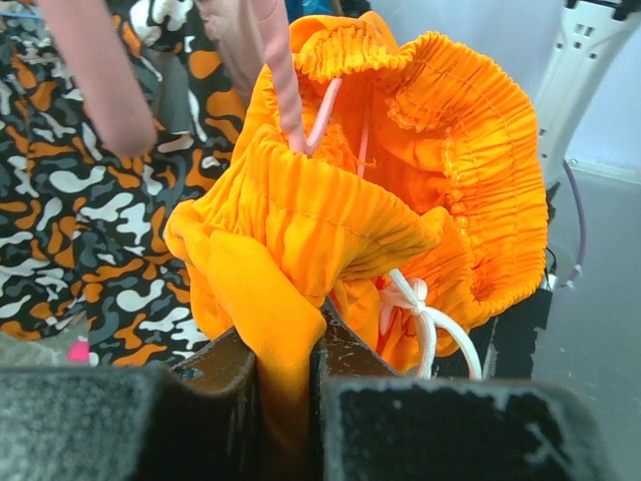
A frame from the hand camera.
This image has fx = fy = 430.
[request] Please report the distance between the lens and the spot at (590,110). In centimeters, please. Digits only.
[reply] 72.4
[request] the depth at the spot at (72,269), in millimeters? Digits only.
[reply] 571
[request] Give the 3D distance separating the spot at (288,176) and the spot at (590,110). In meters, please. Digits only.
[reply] 0.802
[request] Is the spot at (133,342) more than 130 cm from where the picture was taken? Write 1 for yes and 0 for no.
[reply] 0
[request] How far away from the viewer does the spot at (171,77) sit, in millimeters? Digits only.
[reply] 425
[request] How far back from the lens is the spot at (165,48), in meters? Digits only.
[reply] 0.414
